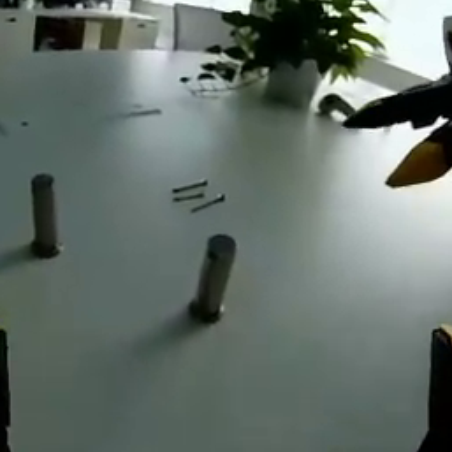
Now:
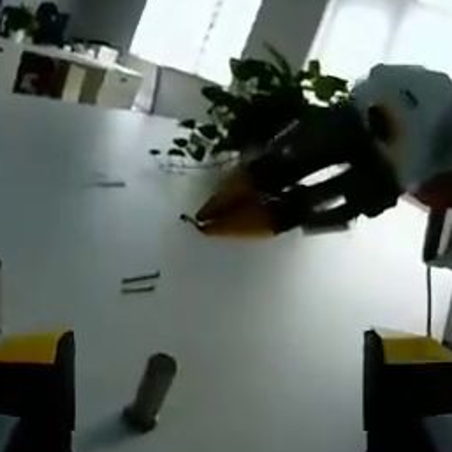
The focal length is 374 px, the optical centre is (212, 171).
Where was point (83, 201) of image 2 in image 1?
[122, 130]
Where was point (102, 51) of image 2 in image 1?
[115, 2]
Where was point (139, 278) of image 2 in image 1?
[189, 187]
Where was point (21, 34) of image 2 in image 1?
[31, 1]
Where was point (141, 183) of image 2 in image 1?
[176, 108]
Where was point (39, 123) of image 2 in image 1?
[65, 73]
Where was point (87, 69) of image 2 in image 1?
[103, 21]
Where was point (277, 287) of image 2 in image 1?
[322, 186]
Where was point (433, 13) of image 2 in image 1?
out of view
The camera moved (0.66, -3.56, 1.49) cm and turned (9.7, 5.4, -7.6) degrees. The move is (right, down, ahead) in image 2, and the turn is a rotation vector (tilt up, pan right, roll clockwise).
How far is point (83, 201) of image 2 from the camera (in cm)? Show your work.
Match in image 1: (122, 130)
Lens distortion: too large to triangulate
Depth by eye ≈ 52.5 cm
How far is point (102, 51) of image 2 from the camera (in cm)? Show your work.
Match in image 1: (115, 2)
Lens distortion: too large to triangulate
Depth by eye ≈ 370.5 cm
